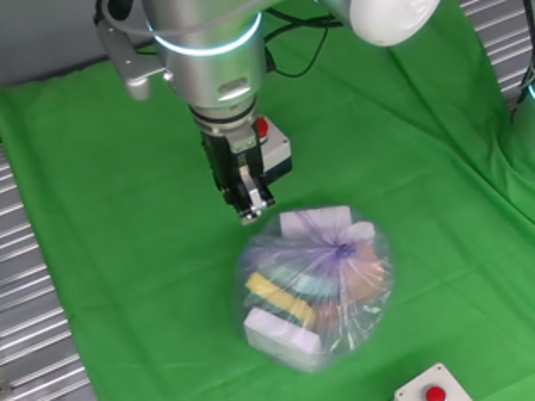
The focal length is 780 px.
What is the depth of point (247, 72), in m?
0.718
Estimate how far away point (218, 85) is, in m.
0.714
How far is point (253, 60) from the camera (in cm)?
71.7
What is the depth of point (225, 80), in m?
0.711
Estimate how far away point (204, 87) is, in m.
0.715
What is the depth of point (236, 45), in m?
0.687
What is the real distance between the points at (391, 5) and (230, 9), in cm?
13.6
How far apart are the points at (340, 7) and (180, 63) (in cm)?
15.9
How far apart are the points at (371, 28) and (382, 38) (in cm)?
1.7
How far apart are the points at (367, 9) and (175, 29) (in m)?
0.166
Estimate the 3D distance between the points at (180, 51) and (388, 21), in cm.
19.2
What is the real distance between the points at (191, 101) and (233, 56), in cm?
6.9
